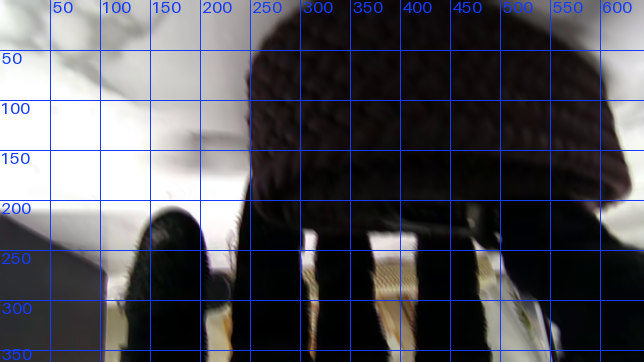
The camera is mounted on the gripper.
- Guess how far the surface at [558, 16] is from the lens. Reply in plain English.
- It's about 3.2 in away.
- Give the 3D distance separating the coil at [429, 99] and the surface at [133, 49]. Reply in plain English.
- Somewhere around 2.3 in.
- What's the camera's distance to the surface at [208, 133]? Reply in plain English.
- I'd estimate 4.5 in.
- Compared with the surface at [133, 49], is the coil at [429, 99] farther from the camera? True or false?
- false
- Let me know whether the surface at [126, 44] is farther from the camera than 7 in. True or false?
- false
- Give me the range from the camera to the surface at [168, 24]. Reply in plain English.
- Close to 3.0 in.
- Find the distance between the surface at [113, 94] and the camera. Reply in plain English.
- The surface at [113, 94] sits about 3.6 in away.
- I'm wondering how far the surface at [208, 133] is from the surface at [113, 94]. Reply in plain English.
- Around 1.1 in, point to point.
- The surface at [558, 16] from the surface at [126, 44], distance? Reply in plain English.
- 3.5 in
